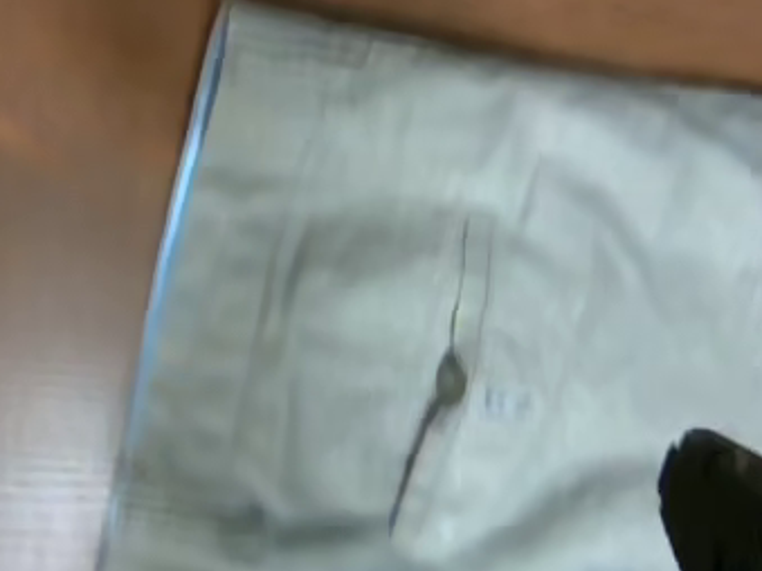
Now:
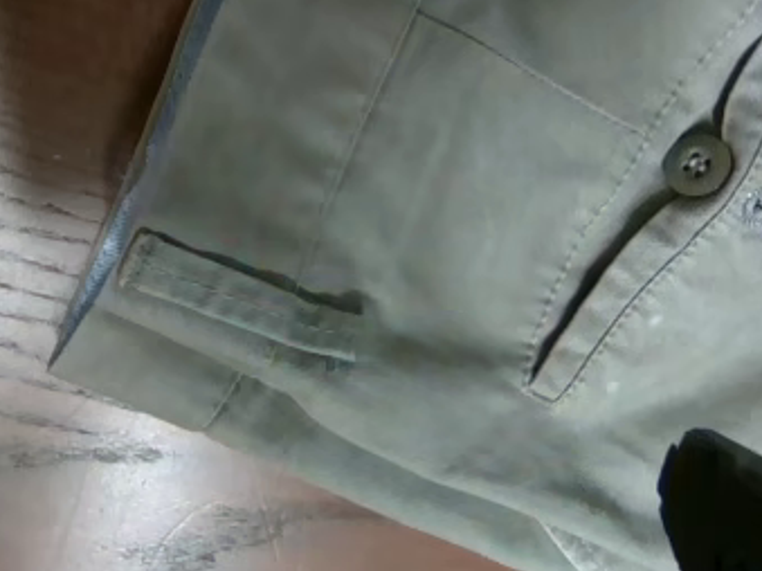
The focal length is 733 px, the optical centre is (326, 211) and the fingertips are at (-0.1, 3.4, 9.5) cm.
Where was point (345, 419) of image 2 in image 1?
out of view
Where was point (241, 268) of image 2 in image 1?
[180, 514]
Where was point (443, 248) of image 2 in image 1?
[303, 467]
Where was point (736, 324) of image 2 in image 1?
[513, 470]
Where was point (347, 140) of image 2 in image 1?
[230, 422]
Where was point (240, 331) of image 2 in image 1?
[189, 548]
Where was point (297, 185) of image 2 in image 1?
[207, 455]
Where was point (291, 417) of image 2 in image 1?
out of view
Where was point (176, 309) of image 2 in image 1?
[151, 544]
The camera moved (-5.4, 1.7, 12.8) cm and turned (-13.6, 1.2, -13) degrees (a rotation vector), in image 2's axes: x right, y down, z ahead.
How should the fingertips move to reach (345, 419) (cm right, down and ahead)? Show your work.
Match in image 1: out of view, so can't triangulate
Depth ≈ 15.7 cm
Right of the camera = (x - centre x) * depth / focal length = (345 - 326) * 15.7 / 733 = 0.4 cm
Down from the camera = (y - centre y) * depth / focal length = (419 - 211) * 15.7 / 733 = 4.5 cm
Offset = (right, down, depth) - fingertips = (0.4, 4.5, 15.7) - (-0.1, 3.4, 9.5) = (0.5, 1.1, 6.2) cm
Would the fingertips close on that exact spot? no
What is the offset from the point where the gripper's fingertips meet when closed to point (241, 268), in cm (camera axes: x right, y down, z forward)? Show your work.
Match in image 1: (180, 514)
Lens distortion: small
Without the rotation = (180, 514) rotated by (13.6, -1.2, 13) degrees = (131, 289)
Disparity in x = 131 - 241 = -110 px
Pixels from centre = 131 - 326 = -195 px
Depth = (focal length * move right - pixels from centre * move ahead) / disparity = (733 * (-5.4) - (-195) * 12.8) / (-110) = (-3958.2 - (-2496)) / (-110) = -1462.2 / (-110) = 13.3 cm
Right of the camera = (x - centre x) * depth / focal length = (241 - 326) * 13.3 / 733 = -1.5 cm
Down from the camera = (y - centre y) * depth / focal length = (268 - 211) * 13.3 / 733 = 1.0 cm
Offset = (right, down, depth) - fingertips = (-1.5, 1.0, 13.3) - (-0.1, 3.4, 9.5) = (-1.4, -2.4, 3.8) cm
Would the fingertips close on that exact spot? no
